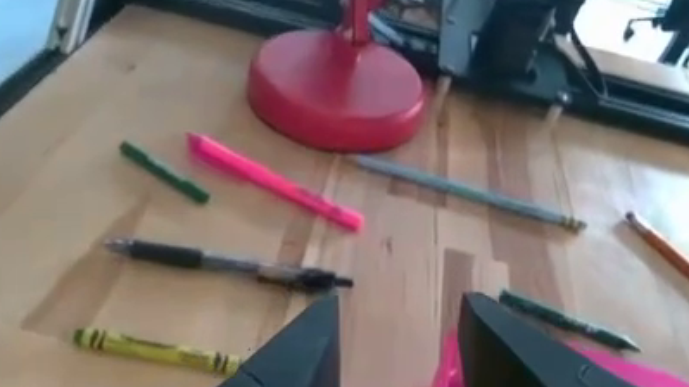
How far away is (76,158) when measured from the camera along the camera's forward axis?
363 millimetres

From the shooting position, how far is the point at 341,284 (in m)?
0.323

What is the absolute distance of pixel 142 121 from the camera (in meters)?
0.404

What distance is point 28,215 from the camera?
1.053ft

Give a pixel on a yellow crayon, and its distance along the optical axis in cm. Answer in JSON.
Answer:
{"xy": [152, 351], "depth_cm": 26.8}

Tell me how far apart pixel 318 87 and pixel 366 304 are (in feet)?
0.616

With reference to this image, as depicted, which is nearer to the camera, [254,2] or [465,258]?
[465,258]

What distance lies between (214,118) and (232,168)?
63mm

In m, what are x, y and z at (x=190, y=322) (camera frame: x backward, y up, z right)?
(-0.290, -0.068, -0.081)

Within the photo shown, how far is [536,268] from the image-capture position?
1.220 feet

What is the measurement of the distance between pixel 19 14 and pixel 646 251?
53.9 centimetres

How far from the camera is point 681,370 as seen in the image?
33.2 centimetres

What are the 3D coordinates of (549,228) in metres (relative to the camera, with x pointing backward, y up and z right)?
(-0.406, -0.026, 0.149)

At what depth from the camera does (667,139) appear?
53.7cm

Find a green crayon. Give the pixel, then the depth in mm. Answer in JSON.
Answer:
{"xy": [164, 173], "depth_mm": 363}

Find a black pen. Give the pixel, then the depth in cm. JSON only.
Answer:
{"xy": [221, 261], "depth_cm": 31.7}

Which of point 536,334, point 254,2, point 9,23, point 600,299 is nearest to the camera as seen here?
point 536,334

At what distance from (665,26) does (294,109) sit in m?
0.245

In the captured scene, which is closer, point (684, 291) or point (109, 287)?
point (109, 287)

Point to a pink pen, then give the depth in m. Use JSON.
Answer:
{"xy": [273, 182], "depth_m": 0.375}

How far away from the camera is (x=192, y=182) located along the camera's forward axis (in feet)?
1.205
